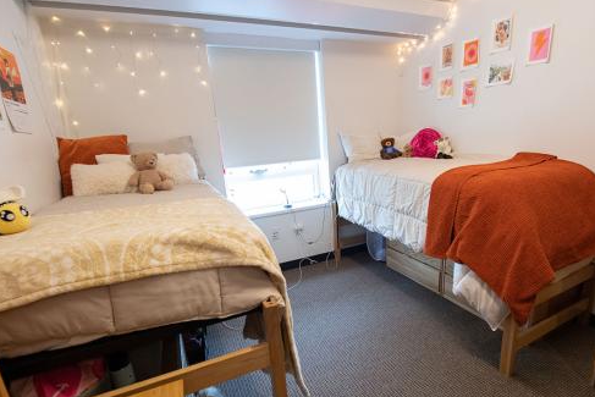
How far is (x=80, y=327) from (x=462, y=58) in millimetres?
3012

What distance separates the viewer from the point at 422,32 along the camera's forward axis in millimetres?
2789

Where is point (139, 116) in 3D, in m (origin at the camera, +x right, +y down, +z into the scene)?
(-1.20, -0.63, 2.56)

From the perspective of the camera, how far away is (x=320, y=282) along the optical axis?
2.74 m

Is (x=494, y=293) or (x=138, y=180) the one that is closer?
(x=494, y=293)

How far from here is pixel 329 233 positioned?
3217mm

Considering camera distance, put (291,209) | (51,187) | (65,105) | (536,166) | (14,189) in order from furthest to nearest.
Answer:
(291,209) > (65,105) > (51,187) > (536,166) > (14,189)

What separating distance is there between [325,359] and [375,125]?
2408 mm

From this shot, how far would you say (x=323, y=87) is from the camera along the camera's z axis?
3060mm

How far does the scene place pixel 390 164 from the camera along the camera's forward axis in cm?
261

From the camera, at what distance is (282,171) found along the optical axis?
320 centimetres

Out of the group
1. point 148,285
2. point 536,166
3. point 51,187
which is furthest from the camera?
point 51,187

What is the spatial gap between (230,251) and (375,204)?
1716 mm

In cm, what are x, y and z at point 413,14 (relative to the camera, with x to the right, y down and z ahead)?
(93, -146, 245)

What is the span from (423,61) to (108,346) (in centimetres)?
322

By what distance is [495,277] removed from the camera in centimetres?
135

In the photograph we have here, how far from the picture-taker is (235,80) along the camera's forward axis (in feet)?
9.33

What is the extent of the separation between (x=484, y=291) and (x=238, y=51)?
8.61ft

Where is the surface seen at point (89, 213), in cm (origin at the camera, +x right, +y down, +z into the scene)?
(-84, 6, 136)

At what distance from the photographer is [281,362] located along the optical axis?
101 centimetres

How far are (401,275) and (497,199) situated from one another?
1.48 m

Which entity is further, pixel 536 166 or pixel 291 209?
pixel 291 209

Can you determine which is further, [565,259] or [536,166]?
[536,166]
